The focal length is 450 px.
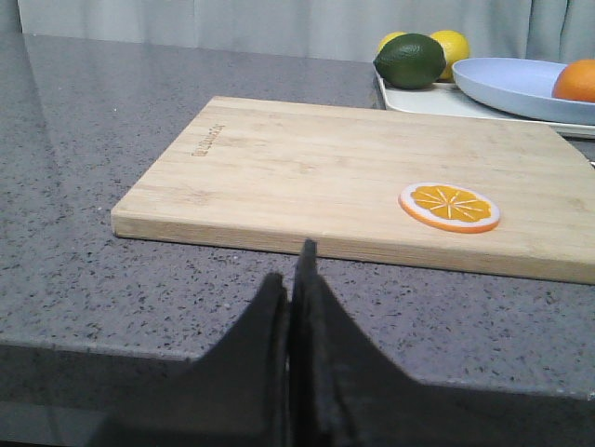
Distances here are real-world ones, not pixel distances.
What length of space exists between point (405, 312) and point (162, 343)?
0.11 metres

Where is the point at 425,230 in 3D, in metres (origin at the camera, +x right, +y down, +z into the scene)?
(0.071, 0.015, 0.256)

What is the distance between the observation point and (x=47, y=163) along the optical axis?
33.9 centimetres

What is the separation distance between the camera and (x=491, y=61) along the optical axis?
24.90 inches

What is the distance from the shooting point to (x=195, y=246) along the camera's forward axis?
25.6 centimetres

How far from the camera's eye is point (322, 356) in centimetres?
8.0

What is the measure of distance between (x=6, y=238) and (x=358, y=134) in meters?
0.26

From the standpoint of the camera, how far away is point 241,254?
0.825 ft

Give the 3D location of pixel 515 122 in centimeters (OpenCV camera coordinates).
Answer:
(21.1, -7.8, 44.6)

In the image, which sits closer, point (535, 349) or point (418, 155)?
point (535, 349)

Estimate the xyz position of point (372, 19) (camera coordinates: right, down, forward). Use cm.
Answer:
(11.6, -28.7, 71.8)

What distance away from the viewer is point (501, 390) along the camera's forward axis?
183 mm

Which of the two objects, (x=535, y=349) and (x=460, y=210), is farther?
(x=460, y=210)

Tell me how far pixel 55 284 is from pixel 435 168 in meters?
0.25

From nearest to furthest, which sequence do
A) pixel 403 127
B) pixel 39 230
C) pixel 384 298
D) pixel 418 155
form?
pixel 384 298
pixel 39 230
pixel 418 155
pixel 403 127

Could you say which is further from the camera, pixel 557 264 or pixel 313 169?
pixel 313 169

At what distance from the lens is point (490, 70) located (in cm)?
62.4

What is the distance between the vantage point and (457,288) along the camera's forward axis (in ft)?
0.78

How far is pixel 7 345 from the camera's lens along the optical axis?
0.621 feet

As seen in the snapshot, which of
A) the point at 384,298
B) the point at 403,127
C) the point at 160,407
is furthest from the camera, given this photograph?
the point at 403,127

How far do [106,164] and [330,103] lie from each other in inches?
10.54

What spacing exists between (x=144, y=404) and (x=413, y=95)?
55.9 centimetres

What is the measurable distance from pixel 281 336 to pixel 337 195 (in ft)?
0.64
